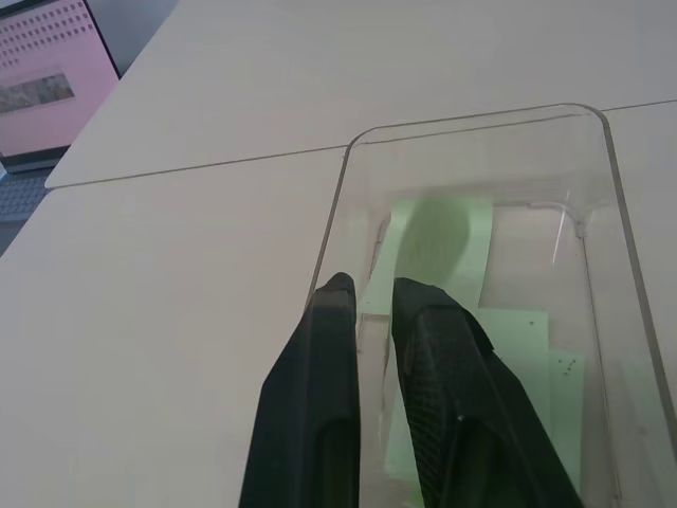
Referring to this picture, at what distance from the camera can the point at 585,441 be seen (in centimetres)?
14.6

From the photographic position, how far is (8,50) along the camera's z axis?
27.00 inches

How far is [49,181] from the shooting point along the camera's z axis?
39.7 centimetres

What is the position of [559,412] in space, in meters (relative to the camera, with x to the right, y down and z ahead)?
(0.078, 0.054, 0.147)

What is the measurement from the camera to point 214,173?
1.002 ft

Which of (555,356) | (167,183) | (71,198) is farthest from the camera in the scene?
(71,198)

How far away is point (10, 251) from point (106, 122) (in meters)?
0.168

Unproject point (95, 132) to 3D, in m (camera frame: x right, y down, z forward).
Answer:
(-0.254, -0.134, 0.427)

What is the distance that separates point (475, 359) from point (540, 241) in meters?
0.151

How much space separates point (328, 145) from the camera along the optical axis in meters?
0.277

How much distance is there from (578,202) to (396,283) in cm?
15.4

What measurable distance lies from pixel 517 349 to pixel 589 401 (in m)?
0.030

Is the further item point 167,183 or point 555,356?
point 167,183

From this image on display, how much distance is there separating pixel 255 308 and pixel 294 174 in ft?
0.326

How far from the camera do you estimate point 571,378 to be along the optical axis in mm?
152

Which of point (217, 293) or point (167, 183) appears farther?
point (167, 183)

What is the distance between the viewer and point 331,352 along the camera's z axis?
0.218 feet

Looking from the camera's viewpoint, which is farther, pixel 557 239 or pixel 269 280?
pixel 269 280

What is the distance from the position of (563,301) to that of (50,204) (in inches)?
16.11

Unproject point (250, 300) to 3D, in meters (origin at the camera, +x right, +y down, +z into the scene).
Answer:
(-0.047, 0.021, 0.222)

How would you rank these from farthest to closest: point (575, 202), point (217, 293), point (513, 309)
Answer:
point (217, 293)
point (575, 202)
point (513, 309)

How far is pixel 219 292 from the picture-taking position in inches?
9.16

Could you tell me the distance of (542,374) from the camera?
0.504 feet
